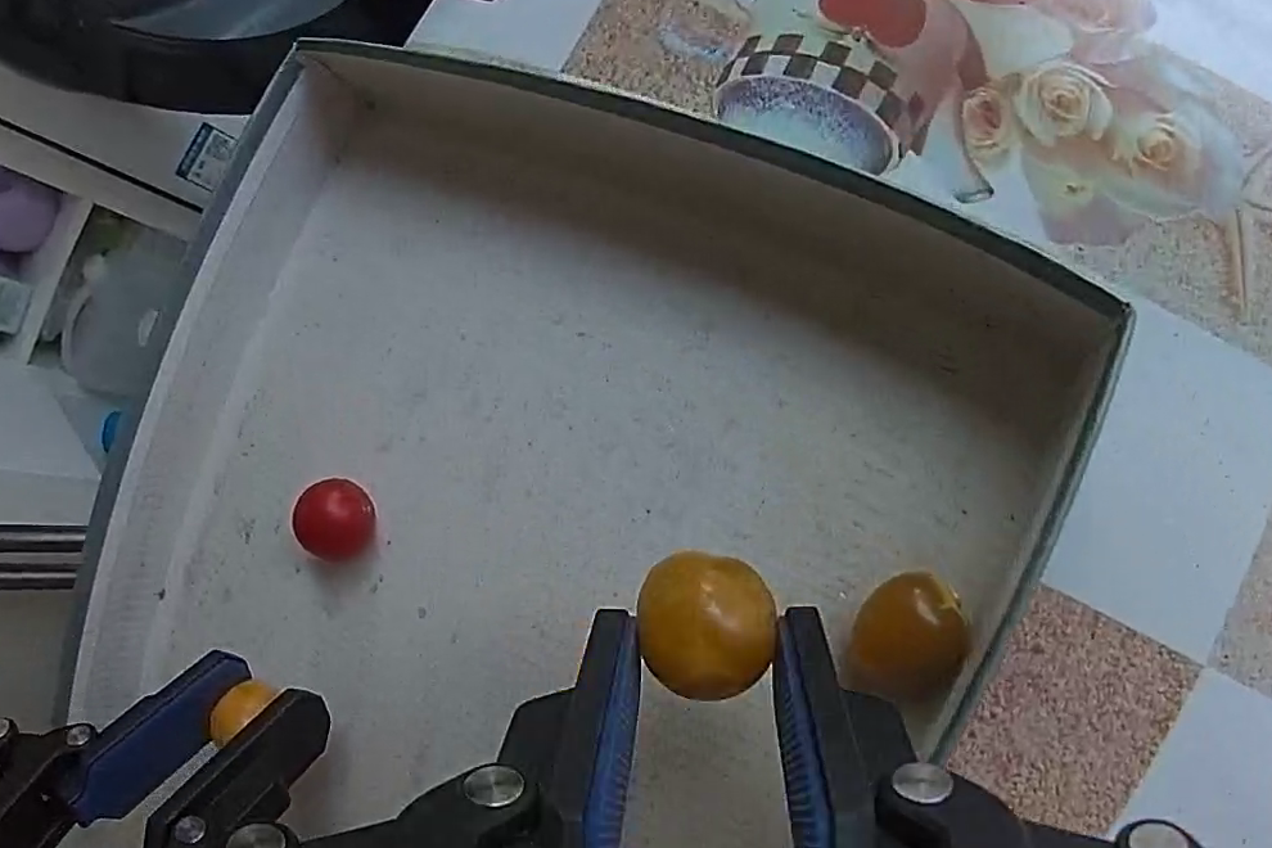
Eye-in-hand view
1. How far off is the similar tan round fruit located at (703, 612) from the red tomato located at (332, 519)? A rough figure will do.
10 centimetres
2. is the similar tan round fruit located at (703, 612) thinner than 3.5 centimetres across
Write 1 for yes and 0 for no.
1
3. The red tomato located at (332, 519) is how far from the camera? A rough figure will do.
17 centimetres
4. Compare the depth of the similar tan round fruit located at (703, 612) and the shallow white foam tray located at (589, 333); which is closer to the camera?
the similar tan round fruit
